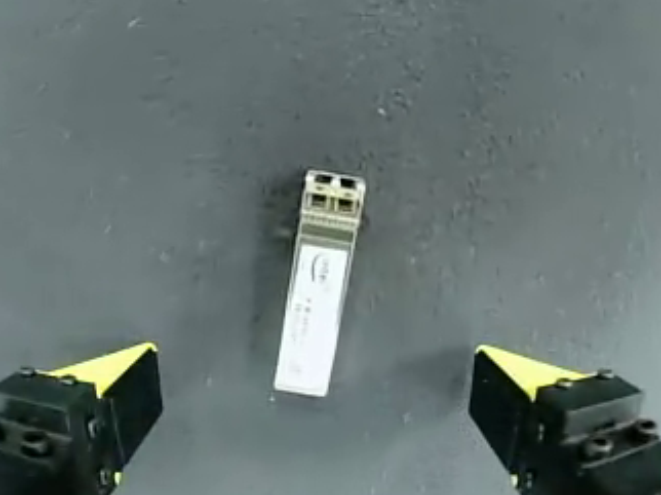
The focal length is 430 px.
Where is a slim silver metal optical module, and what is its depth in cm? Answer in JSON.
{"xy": [331, 196], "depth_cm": 9.8}
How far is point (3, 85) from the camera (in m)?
0.107
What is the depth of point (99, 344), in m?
0.106
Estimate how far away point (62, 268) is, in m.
0.106
